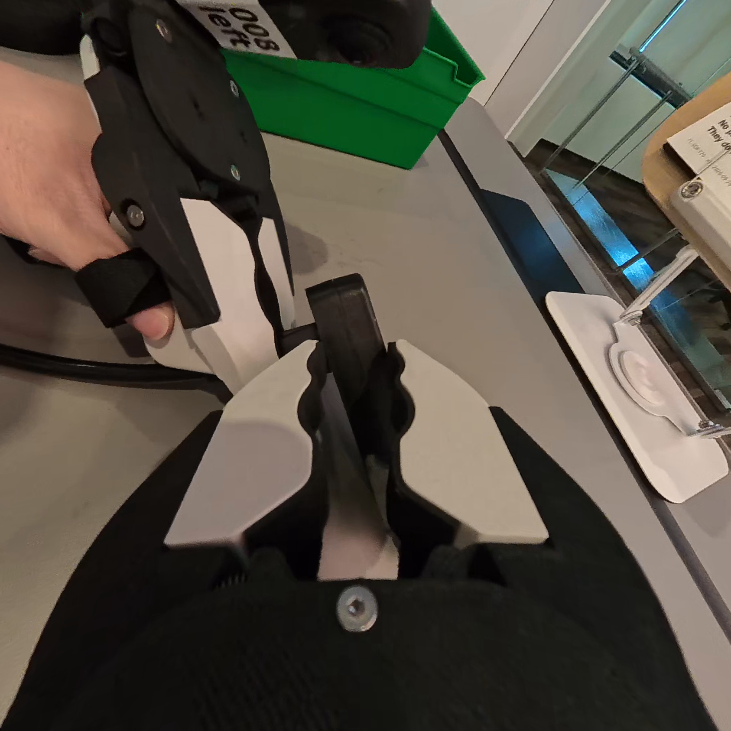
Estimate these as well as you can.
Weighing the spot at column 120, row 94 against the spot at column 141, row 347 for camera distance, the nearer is the spot at column 120, row 94.
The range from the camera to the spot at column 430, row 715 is 4.1 centimetres.
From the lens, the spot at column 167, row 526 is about 6.5 centimetres away.
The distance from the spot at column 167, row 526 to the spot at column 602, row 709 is 7.0 centimetres.
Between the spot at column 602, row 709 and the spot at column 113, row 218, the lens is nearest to the spot at column 602, row 709.
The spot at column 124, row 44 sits 10.3 centimetres from the camera.
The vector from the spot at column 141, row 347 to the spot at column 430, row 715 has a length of 18.6 centimetres.
